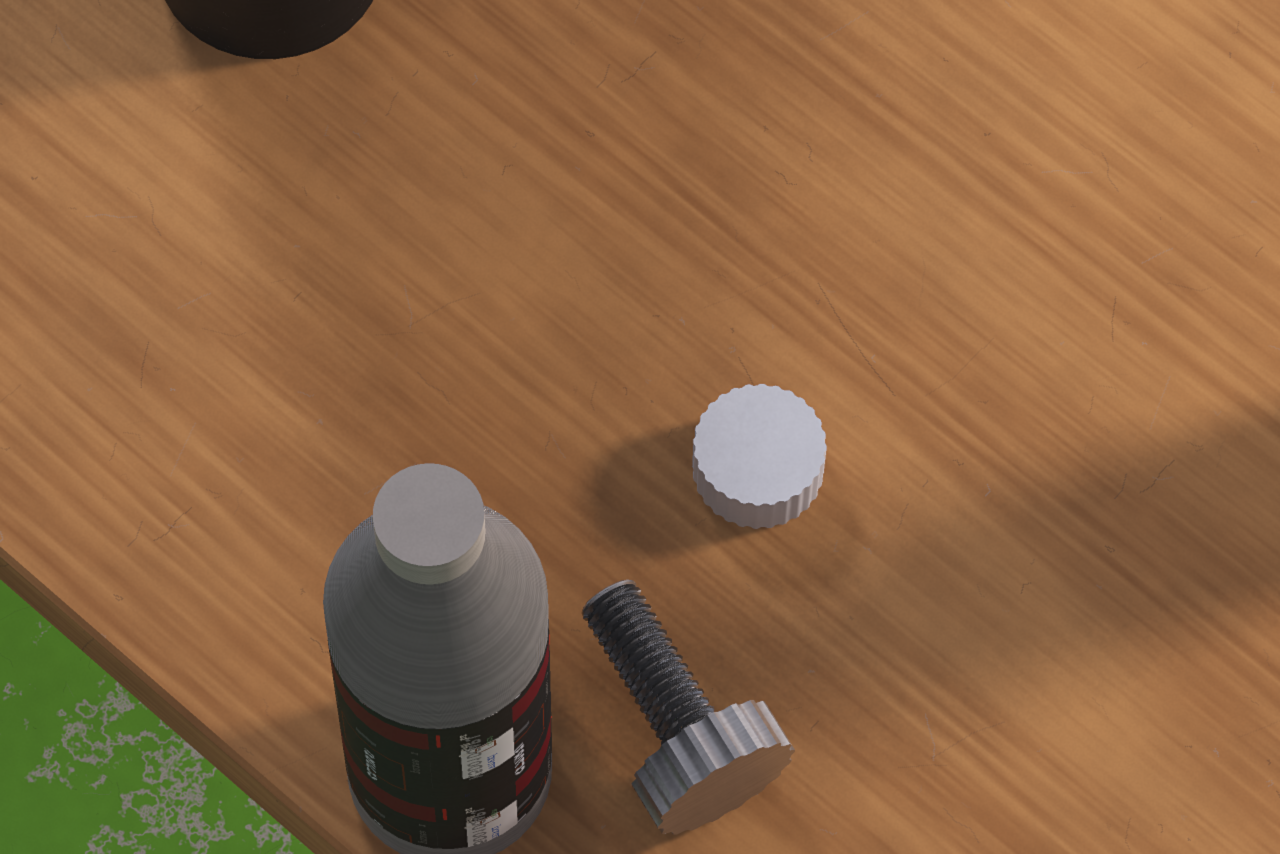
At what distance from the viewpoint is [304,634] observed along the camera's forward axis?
143.4cm

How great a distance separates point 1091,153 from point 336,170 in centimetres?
24.7

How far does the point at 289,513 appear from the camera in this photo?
145.0 centimetres

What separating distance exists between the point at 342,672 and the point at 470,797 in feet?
0.253

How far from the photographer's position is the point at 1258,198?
1.499 metres

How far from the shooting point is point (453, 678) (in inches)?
50.06

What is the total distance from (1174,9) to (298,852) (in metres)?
0.817

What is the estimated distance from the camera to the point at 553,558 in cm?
144.5

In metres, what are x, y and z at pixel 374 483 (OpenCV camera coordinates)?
(-0.084, 0.018, 1.455)

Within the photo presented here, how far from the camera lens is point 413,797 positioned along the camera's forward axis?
135.1cm

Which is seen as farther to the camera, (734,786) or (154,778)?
(154,778)

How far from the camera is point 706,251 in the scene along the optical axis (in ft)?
4.887

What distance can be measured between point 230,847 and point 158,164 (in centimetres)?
74.6

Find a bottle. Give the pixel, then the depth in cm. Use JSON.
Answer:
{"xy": [441, 668], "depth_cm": 126.8}

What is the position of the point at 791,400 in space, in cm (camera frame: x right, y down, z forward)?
(4.8, -0.8, 144.7)

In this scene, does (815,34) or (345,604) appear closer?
(345,604)

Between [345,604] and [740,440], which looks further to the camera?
[740,440]

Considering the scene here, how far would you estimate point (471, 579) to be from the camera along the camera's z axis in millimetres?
1253
